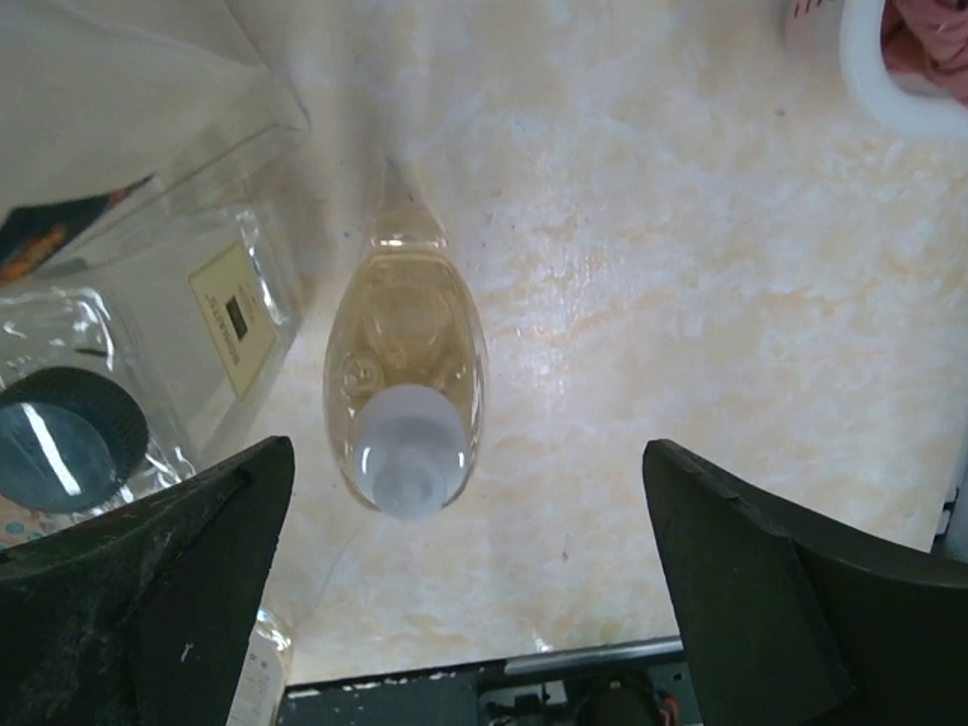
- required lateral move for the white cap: left
